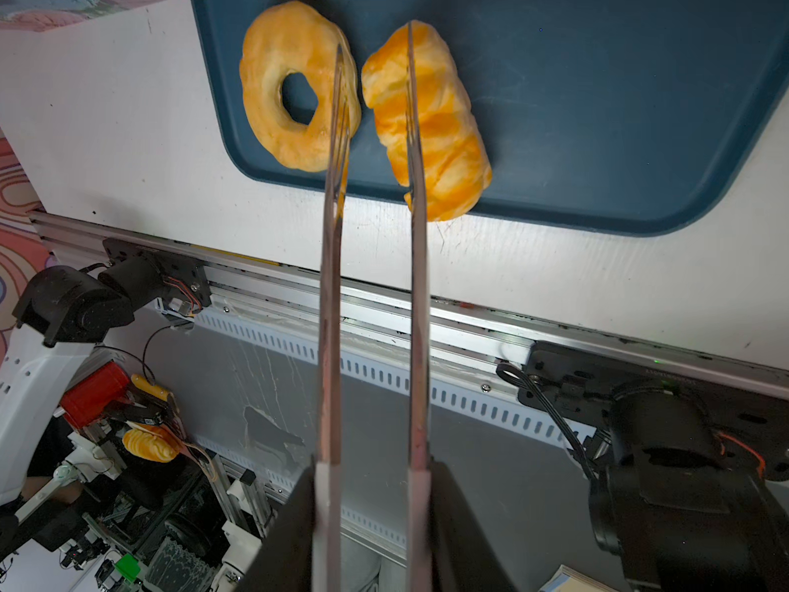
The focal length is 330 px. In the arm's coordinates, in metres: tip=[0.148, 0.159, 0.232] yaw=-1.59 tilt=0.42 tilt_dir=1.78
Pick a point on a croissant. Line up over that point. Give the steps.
Croissant: at (457, 166)
Spot straight below the gripper: (486, 217)
Gap right in the image: about -0.019 m
Gap up in the image: about 0.045 m
Image right, in the arm's axes = (cos(yaw), sin(yaw)) = (cos(-1.59), sin(-1.59)) = (-0.019, -1.000)
Image up, in the arm's axes = (-sin(yaw), cos(yaw)) = (1.000, -0.019)
Move = gap right * image right + gap up * image up = -0.019 * (-0.019, -1.000) + 0.045 * (1.000, -0.019) = (0.045, 0.018) m
New position = tip + move = (0.148, 0.159) + (0.045, 0.018) = (0.193, 0.177) m
Distance to move = sqrt(0.045^2 + 0.018^2) = 0.048 m
Lined up already (within 0.02 m)? 0.048 >= 0.02, so no
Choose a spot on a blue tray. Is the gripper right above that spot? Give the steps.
Blue tray: at (626, 94)
Spot straight below the gripper: (486, 217)
Gap right in the image: about 0.067 m
Gap up in the image: about 0.083 m
Image right, in the arm's axes = (cos(yaw), sin(yaw)) = (cos(-1.59), sin(-1.59)) = (-0.019, -1.000)
Image up, in the arm's axes = (-sin(yaw), cos(yaw)) = (1.000, -0.019)
Move = gap right * image right + gap up * image up = 0.067 * (-0.019, -1.000) + 0.083 * (1.000, -0.019) = (0.082, -0.069) m
New position = tip + move = (0.148, 0.159) + (0.082, -0.069) = (0.230, 0.090) m
Distance to move = sqrt(0.082^2 + (-0.069)^2) = 0.107 m
Lined up (within 0.02 m)? 0.107 >= 0.02, so no
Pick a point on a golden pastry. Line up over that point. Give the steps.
Golden pastry: at (292, 40)
Spot straight below the gripper: (486, 217)
Gap right in the image: about -0.147 m
Gap up in the image: about 0.111 m
Image right, in the arm's axes = (cos(yaw), sin(yaw)) = (cos(-1.59), sin(-1.59)) = (-0.019, -1.000)
Image up, in the arm's axes = (-sin(yaw), cos(yaw)) = (1.000, -0.019)
Move = gap right * image right + gap up * image up = -0.147 * (-0.019, -1.000) + 0.111 * (1.000, -0.019) = (0.114, 0.145) m
New position = tip + move = (0.148, 0.159) + (0.114, 0.145) = (0.262, 0.304) m
Distance to move = sqrt(0.114^2 + 0.145^2) = 0.184 m
Lined up already (within 0.02 m)? 0.184 >= 0.02, so no
